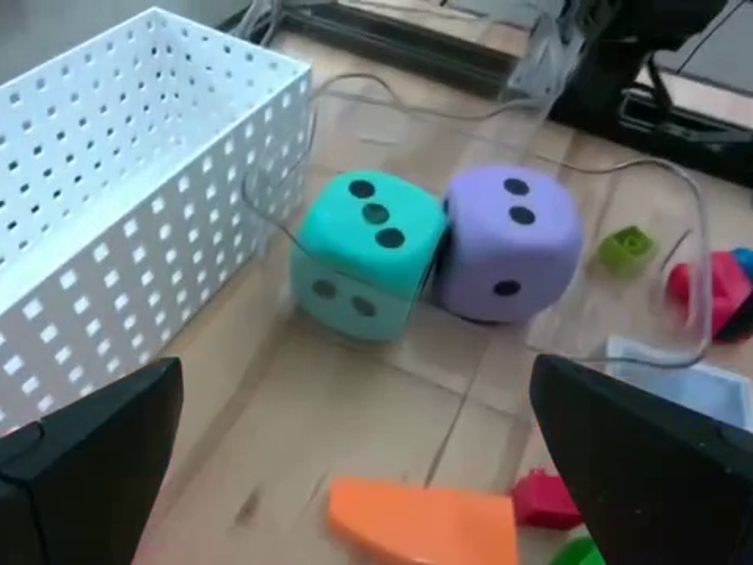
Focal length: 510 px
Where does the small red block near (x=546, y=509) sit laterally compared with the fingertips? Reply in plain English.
For the small red block near (x=546, y=509): 11.0 centimetres to the right.
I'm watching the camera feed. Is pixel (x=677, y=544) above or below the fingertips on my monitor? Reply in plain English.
Pixel (x=677, y=544) appears below the fingertips in the image.
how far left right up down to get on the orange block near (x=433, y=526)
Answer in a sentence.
The move is 4.9 centimetres to the right and 14.3 centimetres down.
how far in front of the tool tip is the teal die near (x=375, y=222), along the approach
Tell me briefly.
About 20.8 centimetres.
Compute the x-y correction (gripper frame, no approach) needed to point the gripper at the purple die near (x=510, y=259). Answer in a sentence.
In the end effector's frame, pointing the fingers straight at the purple die near (x=510, y=259) calls for a shift of 11.0 centimetres to the right and 3.6 centimetres down.
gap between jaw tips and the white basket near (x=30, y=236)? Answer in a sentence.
The gap is 34.6 centimetres.
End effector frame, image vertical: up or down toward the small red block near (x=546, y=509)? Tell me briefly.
Looks like down.
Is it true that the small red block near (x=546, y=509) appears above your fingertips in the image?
No.
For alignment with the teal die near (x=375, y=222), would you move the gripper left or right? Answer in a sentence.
For the teal die near (x=375, y=222), it's right.
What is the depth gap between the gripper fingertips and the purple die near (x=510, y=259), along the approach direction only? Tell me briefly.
About 20.6 centimetres.
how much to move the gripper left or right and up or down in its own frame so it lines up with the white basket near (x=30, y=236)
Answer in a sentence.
The sideways and vertical offset from the gripper's axis to the white basket near (x=30, y=236) is 22.0 centimetres to the left and 3.5 centimetres down.
